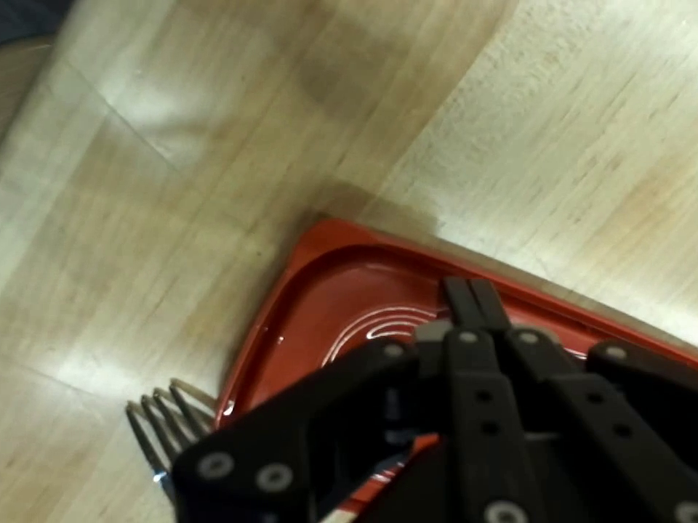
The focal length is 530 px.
Query: depth of the surface at (77, 243)
Result: I'd say 17.1 centimetres.
Query: Depth reading at the surface at (661, 29)?
Result: It's about 16.7 centimetres away.
Query: Work out how far the surface at (50, 291) is from the camera's viewpoint.
Result: 17.6 centimetres from the camera.
Query: nearer the camera? the surface at (663, 111) or the surface at (529, 328)
Result: The nearer one is the surface at (529, 328).
Query: Is the surface at (54, 139) at a shallower depth than the surface at (509, 301)?
Result: Yes.
Query: Could you tell me how far apart the surface at (529, 328) and the surface at (663, 111) really are?
Result: That's roughly 10.5 centimetres.
Query: I'm wondering how far the surface at (54, 139) is from the surface at (77, 243).
Result: It comes to 3.3 centimetres.
Query: The surface at (661, 29) and the surface at (509, 301): distance?
Result: Estimated: 10.3 centimetres.
